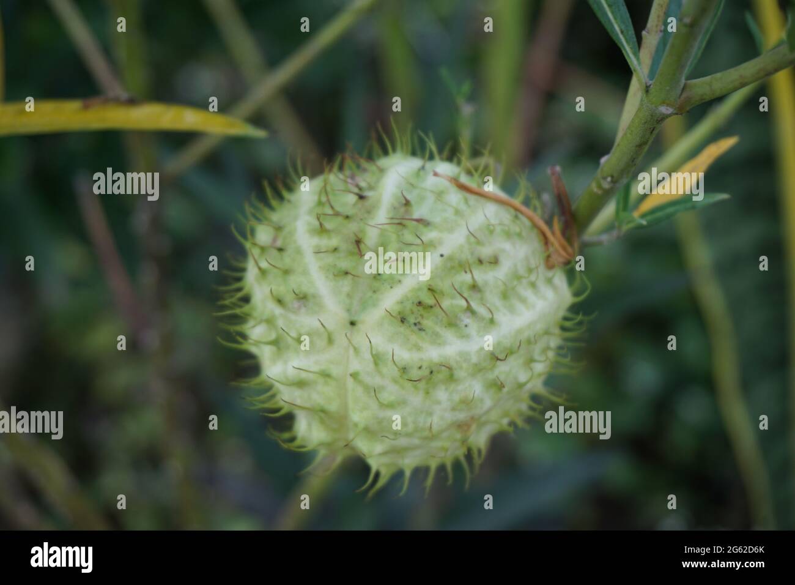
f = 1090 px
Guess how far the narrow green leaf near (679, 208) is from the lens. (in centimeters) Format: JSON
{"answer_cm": 17.8}
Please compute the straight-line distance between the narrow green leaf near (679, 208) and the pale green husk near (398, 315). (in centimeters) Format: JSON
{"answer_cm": 4.9}
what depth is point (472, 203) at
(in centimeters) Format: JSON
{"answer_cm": 18.8}
